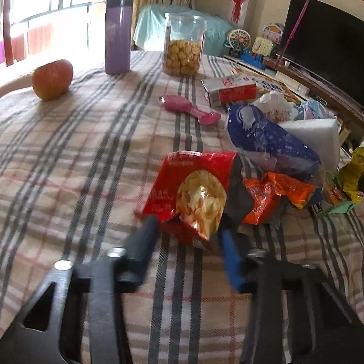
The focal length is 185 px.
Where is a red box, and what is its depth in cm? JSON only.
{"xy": [231, 90], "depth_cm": 27.2}
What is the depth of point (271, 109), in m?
0.198
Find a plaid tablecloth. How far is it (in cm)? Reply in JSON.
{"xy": [81, 167], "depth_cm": 16.5}
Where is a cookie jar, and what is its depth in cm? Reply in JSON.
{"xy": [184, 50], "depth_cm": 33.9}
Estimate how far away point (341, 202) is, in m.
0.136
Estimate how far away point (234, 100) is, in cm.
28.7
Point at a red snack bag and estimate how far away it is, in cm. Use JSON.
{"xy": [192, 184], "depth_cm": 12.2}
